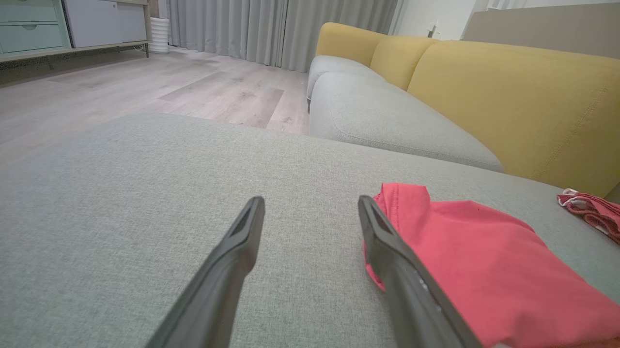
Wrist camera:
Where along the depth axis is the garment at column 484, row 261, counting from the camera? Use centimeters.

Estimated at 19.6 centimeters.

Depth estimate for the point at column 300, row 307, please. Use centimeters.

The depth is 17.4 centimeters.

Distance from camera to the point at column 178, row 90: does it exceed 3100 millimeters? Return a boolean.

false

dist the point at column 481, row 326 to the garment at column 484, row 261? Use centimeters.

The distance is about 6.5 centimeters.

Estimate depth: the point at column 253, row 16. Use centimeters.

It's about 310.1 centimeters away.

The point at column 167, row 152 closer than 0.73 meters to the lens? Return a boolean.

true

